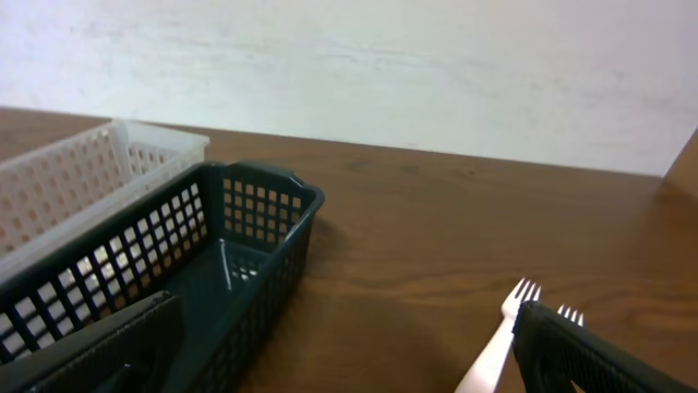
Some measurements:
Between the fork located at (x=493, y=364) and the white basket located at (x=69, y=183), which object is the farther one from the gripper's fingertips?
The white basket
Considering only straight-line distance, is the black basket located at (x=207, y=241) more than 12 cm from the gripper's fingertips? Answer yes or no.
Yes
